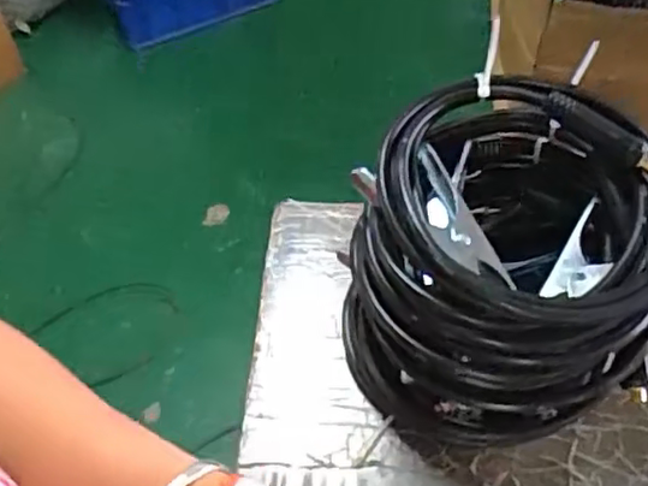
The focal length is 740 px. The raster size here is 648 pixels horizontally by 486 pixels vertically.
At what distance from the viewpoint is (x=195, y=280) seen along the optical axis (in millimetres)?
1621

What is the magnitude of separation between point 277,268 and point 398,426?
0.579ft

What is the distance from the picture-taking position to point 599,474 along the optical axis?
19.89 inches

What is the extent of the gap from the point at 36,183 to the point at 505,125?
150.7 centimetres

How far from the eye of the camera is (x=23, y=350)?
13.55 inches

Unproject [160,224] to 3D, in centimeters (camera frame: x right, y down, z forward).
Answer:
(-36.4, -4.1, 166.7)

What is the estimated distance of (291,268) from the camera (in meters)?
0.632

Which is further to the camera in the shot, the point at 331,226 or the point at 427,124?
the point at 331,226

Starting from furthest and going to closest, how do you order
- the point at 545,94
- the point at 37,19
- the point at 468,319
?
the point at 37,19
the point at 545,94
the point at 468,319

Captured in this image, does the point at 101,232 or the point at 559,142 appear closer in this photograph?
the point at 559,142

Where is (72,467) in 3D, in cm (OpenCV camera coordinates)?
(-10.1, 9.0, 30.3)

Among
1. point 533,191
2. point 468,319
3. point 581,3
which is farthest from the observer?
point 581,3

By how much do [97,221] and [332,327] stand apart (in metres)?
1.199

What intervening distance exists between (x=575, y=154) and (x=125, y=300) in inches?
50.42

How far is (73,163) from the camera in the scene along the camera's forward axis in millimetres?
1807

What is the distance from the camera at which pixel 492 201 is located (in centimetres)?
56.7

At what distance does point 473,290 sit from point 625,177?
0.450 feet

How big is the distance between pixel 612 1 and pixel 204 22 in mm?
1247

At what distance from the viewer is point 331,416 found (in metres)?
0.546

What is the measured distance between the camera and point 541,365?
1.404 ft

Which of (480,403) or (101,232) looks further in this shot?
(101,232)

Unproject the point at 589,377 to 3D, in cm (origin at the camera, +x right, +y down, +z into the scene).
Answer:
(16.1, 8.1, 44.4)

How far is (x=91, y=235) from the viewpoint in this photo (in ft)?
5.443
